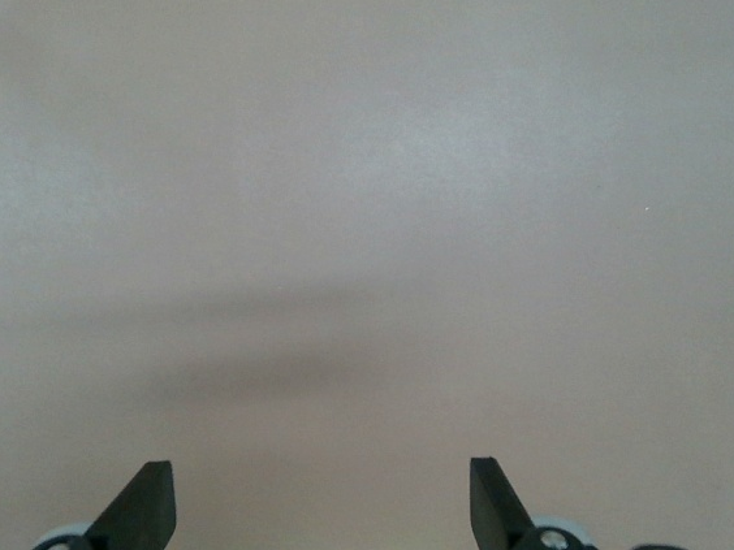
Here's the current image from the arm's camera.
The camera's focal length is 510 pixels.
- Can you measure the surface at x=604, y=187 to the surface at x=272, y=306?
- Around 17.1 inches, point to point.
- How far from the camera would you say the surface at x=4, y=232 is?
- Roughly 25.0 inches.
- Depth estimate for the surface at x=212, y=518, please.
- Depth: 26.9 inches.
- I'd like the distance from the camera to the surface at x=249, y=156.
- It's roughly 24.3 inches from the lens.
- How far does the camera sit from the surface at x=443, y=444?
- The camera is 26.0 inches from the surface at x=443, y=444.
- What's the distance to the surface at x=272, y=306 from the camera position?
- That's 25.2 inches.
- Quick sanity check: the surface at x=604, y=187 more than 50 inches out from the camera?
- no
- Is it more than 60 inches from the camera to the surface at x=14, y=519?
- no
